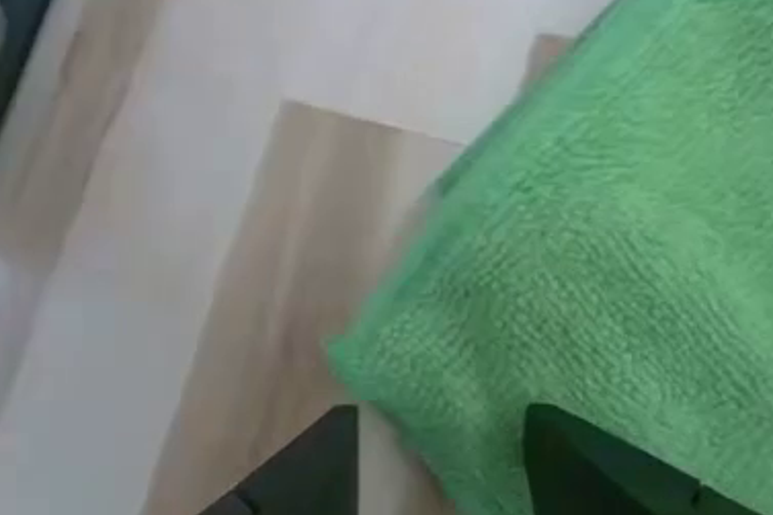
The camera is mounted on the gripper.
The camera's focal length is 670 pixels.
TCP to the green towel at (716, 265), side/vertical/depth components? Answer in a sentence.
The move is 4.7 centimetres right, 2.4 centimetres up and 1.2 centimetres forward.
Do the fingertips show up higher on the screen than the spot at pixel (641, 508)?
Yes.
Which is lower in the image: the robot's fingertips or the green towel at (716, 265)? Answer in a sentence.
In the image, the robot's fingertips appear lower than the green towel at (716, 265).
